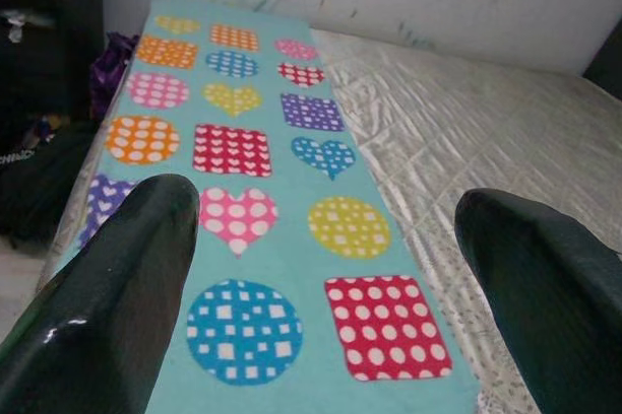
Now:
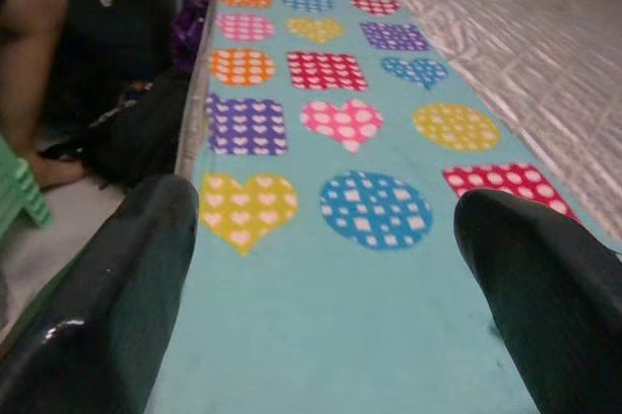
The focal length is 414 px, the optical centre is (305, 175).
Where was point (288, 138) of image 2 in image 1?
hidden
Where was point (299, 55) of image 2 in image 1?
[208, 129]
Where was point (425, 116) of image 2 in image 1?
[321, 212]
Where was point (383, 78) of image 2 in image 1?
[290, 163]
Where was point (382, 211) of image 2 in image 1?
[251, 334]
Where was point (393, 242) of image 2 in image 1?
[254, 374]
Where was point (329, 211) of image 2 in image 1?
[194, 333]
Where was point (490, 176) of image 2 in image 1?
[371, 289]
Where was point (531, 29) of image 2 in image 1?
[444, 114]
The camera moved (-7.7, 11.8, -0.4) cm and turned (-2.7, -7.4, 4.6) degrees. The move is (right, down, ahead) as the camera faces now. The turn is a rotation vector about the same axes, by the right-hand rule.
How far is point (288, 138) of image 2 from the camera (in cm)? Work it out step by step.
Match in image 1: hidden, so can't triangulate
Depth ~ 58.7 cm
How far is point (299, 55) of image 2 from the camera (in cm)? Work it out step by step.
Match in image 1: (208, 129)
Lens distortion: small
Without the rotation = (208, 129) rotated by (2.7, 7.4, -4.6) degrees = (259, 116)
Parallax in y = 116 - 55 = 61 px
Pixels from centre = 116 - 175 = -59 px
Depth = (focal length * move down - pixels from centre * move ahead) / parallax = (414 * 11.8 - (-59) * (-0.4)) / 61 = (4885.2 - 23.6) / 61 = 4861.6 / 61 = 79.7 cm
